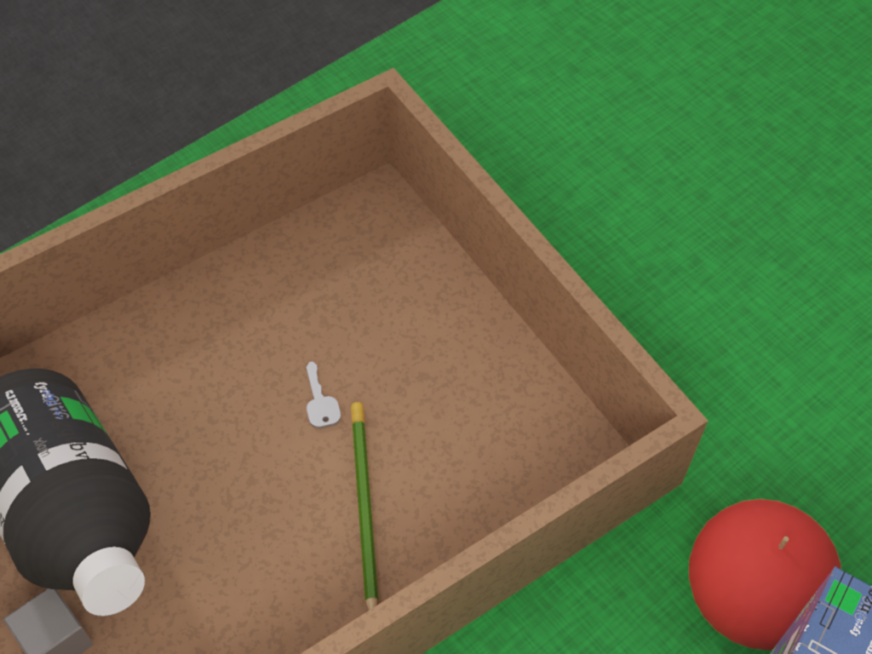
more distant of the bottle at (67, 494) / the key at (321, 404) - the key
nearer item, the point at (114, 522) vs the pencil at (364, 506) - the point at (114, 522)
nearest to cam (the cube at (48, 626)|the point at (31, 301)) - the cube at (48, 626)
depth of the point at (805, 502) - 70.4 centimetres
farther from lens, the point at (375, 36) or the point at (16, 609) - the point at (375, 36)
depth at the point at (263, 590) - 66.8 centimetres
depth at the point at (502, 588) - 65.1 centimetres
